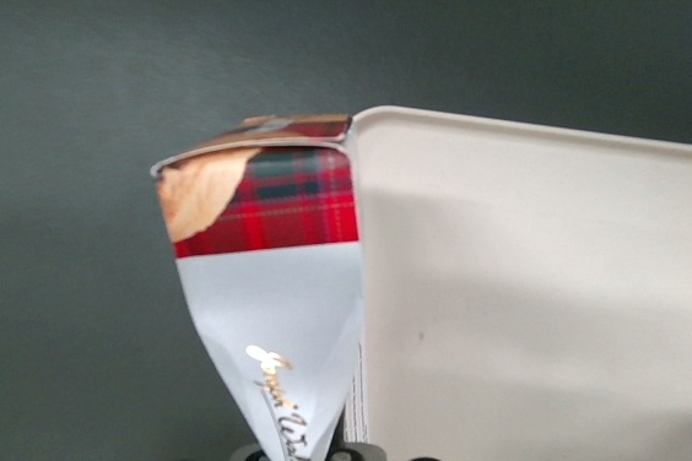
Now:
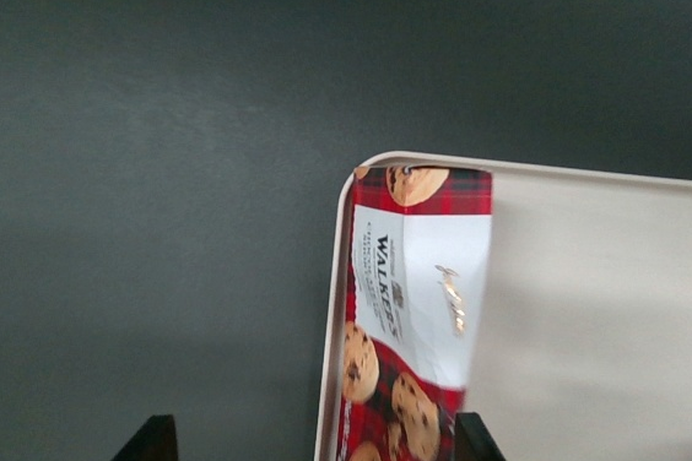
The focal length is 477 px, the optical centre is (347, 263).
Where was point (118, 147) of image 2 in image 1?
[98, 96]
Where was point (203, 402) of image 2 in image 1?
[182, 364]
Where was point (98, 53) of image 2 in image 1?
out of view
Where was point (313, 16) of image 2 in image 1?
out of view
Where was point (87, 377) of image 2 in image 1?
[63, 335]
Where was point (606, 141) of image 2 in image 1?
[603, 102]
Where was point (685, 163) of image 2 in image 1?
[682, 127]
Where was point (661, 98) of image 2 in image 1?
[661, 59]
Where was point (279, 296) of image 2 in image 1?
hidden
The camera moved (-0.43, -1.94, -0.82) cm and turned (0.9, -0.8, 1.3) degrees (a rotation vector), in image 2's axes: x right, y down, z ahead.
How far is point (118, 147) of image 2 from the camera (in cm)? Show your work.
Same point in image 1: (98, 96)
Lens distortion: small
Corrected for the turn = (98, 96) rotated by (-0.9, 0.8, -1.3) degrees = (104, 111)
Shift in y = 111 - 147 = -36 px
Pixels from centre = 111 - 263 = -152 px
Depth = (focal length · move down - pixels from centre · move ahead) / shift = (477 · (-1.94) - (-152) · (-0.82)) / (-36) = (-925.38 - 124.64) / (-36) = -1050.02 / (-36) = 29.2 cm
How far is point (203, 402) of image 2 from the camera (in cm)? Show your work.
Same point in image 1: (182, 364)
Lens distortion: small
Corrected for the turn = (182, 364) rotated by (-0.9, 0.8, -1.3) degrees = (191, 375)
Shift in y = 375 - 402 = -27 px
Pixels from centre = 375 - 263 = 112 px
Depth = (focal length · move down - pixels from centre · move ahead) / shift = (477 · (-1.94) - 112 · (-0.82)) / (-27) = (-925.38 - (-91.84)) / (-27) = -833.54 / (-27) = 30.9 cm
